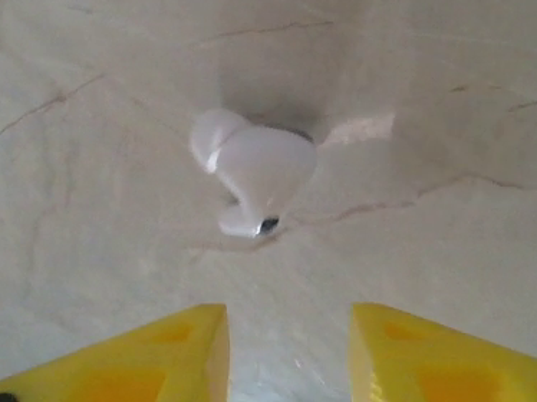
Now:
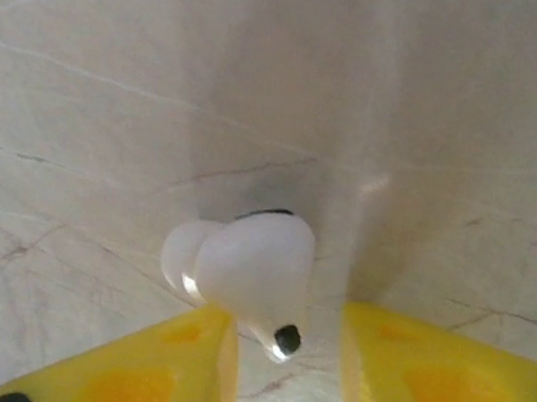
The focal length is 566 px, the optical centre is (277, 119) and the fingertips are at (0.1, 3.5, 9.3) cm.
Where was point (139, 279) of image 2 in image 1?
[163, 131]
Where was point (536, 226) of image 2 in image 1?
[511, 94]
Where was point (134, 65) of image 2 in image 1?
out of view
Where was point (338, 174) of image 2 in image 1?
[349, 37]
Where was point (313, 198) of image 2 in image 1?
[326, 60]
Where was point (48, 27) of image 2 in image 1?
out of view
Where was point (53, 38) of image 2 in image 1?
out of view
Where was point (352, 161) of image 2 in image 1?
[363, 26]
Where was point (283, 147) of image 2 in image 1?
[306, 9]
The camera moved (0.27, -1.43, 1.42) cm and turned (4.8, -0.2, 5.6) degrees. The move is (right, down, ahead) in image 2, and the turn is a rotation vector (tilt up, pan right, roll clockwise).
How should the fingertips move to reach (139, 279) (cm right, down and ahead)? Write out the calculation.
Match in image 1: (163, 131)
Lens distortion: small
Corrected for the turn = (163, 131) rotated by (-4.8, 0.2, -5.6) degrees = (168, 190)
Parallax in y = 190 − 279 = -89 px
Pixels from centre = 190 − 119 = 71 px
Depth = (focal length × move down − pixels from centre × move ahead) / parallax = (566 × (-1.43) − 71 × 1.42) / (-89) = (-809.38 − 100.82) / (-89) = -910.2 / (-89) = 10.2 cm
Right of the camera = (x − centre x) × depth / focal length = (139 − 277) × 10.2 / 566 = -2.5 cm
Down from the camera = (y − centre y) × depth / focal length = (279 − 119) × 10.2 / 566 = 2.9 cm
Offset = (right, down, depth) − fingertips = (-2.5, 2.9, 10.2) − (0.1, 3.5, 9.3) = (-2.6, -0.6, 0.9) cm
Would the fingertips close on that exact spot? maybe
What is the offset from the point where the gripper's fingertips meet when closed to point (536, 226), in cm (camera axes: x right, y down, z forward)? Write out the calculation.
Match in image 1: (511, 94)
Lens distortion: small
Corrected for the turn = (511, 94) rotated by (-4.8, 0.2, -5.6) degrees = (512, 119)
Parallax in y = 119 − 226 = -107 px
Pixels from centre = 119 − 119 = 0 px
Depth = (focal length × move down − pixels from centre × move ahead) / parallax = (566 × (-1.43) − 0 × 1.42) / (-107) = (-809.38 − 0) / (-107) = -809.38 / (-107) = 7.6 cm
Right of the camera = (x − centre x) × depth / focal length = (536 − 277) × 7.6 / 566 = 3.5 cm
Down from the camera = (y − centre y) × depth / focal length = (226 − 119) × 7.6 / 566 = 1.4 cm
Offset = (right, down, depth) − fingertips = (3.5, 1.4, 7.6) − (0.1, 3.5, 9.3) = (3.4, -2.1, -1.7) cm
Would the fingertips close on that exact spot? no
